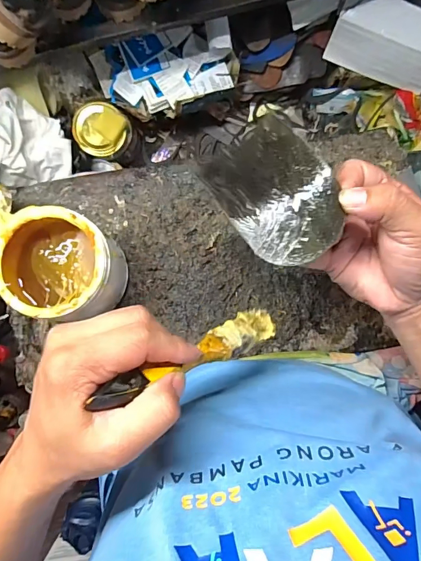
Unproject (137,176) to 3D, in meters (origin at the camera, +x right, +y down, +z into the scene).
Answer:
(-0.084, -0.121, 0.462)

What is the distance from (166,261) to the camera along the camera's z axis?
0.438m

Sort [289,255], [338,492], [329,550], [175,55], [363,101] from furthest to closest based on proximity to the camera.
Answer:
[363,101]
[175,55]
[289,255]
[338,492]
[329,550]

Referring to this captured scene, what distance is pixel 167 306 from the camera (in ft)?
1.421

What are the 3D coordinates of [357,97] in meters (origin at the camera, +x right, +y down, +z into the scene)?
(0.325, -0.399, 0.845)

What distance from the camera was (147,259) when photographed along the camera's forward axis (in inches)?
17.41

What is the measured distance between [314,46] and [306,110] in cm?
13.6

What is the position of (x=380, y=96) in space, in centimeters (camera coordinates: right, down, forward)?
(38.5, -41.4, 86.5)

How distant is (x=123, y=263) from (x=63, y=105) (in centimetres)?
52.4

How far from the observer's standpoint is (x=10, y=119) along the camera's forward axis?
0.714 metres

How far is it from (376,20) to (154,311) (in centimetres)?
69.3

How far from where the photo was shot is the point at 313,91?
0.875 meters

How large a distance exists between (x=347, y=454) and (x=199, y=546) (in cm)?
11.3

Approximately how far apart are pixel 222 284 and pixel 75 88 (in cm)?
54.1

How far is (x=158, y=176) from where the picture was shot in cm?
46.1

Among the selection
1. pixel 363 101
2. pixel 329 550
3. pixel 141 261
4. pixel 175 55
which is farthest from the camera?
pixel 363 101

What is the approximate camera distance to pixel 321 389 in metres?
0.342

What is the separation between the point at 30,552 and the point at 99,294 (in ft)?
0.670

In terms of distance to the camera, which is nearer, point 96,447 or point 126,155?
point 96,447

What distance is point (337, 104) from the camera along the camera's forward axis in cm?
86.9

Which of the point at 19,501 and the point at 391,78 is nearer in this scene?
the point at 19,501

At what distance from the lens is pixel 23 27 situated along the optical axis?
0.543 meters

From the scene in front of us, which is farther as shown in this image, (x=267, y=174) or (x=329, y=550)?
(x=267, y=174)
